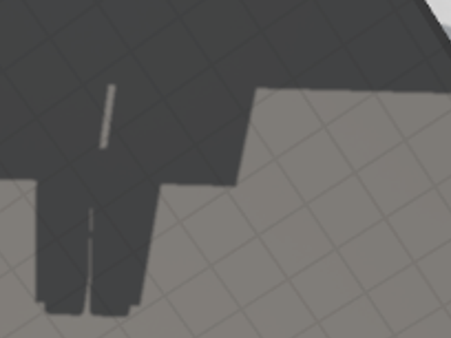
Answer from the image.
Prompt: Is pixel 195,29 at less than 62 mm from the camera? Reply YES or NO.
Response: NO

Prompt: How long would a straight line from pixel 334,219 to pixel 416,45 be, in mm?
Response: 30 mm

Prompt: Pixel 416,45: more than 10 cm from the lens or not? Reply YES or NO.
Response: YES

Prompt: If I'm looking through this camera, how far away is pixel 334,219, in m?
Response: 0.159 m

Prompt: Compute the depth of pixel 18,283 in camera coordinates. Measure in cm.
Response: 15.5 cm

